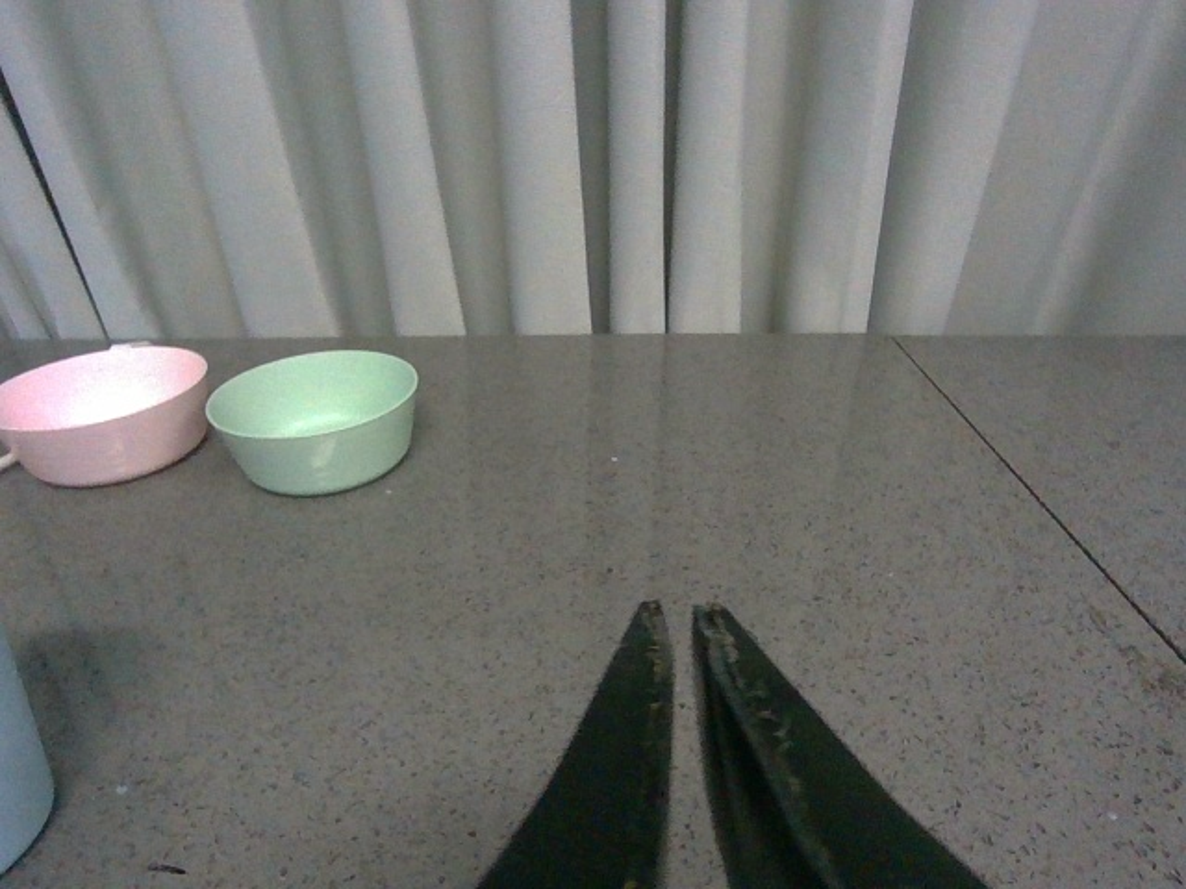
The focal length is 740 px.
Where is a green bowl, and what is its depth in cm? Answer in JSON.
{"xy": [290, 445], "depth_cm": 37.7}
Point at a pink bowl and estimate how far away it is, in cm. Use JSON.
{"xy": [63, 434], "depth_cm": 38.7}
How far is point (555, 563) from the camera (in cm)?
35.4
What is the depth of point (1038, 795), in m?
0.24
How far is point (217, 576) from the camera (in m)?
0.35
